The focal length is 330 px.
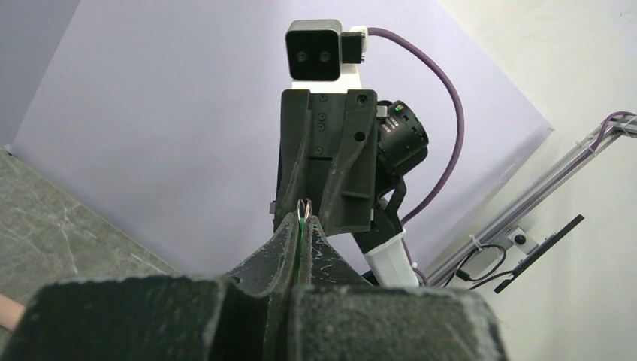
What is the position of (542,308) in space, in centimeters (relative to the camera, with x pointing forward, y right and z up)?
(103.3, 72.6, -40.6)

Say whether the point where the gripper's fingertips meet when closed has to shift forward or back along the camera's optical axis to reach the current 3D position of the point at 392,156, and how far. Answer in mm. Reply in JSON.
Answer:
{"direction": "forward", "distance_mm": 167}

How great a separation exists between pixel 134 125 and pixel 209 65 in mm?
234

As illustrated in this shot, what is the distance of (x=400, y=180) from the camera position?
34.9 centimetres

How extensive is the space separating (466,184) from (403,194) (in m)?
0.530

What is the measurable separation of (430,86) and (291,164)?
24.55 inches

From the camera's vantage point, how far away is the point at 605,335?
1.057m

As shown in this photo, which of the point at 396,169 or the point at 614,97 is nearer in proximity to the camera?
the point at 396,169

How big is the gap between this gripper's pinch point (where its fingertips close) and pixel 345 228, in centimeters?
8.0

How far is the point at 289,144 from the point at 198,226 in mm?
685

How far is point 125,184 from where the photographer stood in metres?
0.807

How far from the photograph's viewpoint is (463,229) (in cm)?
84.9

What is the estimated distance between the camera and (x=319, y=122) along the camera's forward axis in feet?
0.808

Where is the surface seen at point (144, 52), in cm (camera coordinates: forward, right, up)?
(70.5, -38.0, 28.6)

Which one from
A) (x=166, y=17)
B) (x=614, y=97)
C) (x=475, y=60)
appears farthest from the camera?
(x=614, y=97)

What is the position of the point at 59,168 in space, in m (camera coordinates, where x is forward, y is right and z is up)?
(0.804, -0.647, 0.034)

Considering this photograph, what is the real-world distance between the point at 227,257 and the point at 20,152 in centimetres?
56.8

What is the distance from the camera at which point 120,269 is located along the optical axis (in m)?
0.720

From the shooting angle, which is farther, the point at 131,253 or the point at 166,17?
the point at 131,253

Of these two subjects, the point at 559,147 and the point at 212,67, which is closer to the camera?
the point at 212,67

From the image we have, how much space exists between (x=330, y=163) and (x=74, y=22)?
77.5 cm

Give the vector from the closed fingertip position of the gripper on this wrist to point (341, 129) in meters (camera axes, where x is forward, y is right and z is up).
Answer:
(0.093, 0.024, 0.057)

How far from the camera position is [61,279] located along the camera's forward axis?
2.035 ft

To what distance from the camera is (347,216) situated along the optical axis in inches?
8.94

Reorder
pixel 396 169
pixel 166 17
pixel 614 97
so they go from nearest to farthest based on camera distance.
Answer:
pixel 396 169, pixel 166 17, pixel 614 97

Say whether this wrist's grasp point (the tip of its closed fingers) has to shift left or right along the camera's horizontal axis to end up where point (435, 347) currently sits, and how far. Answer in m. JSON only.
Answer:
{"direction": "right", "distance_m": 0.017}

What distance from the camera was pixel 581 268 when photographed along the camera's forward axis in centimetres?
97.7
